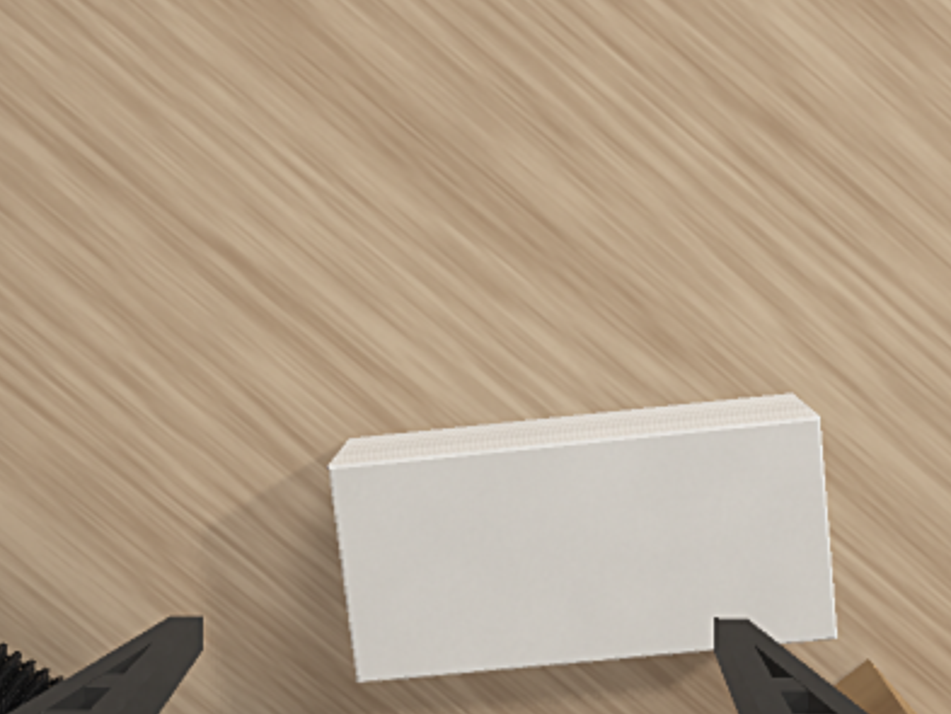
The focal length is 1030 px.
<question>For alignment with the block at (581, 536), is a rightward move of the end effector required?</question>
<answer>yes</answer>
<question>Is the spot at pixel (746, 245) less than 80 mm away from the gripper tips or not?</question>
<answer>no</answer>
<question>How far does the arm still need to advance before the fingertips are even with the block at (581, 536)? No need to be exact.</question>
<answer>approx. 5 cm</answer>
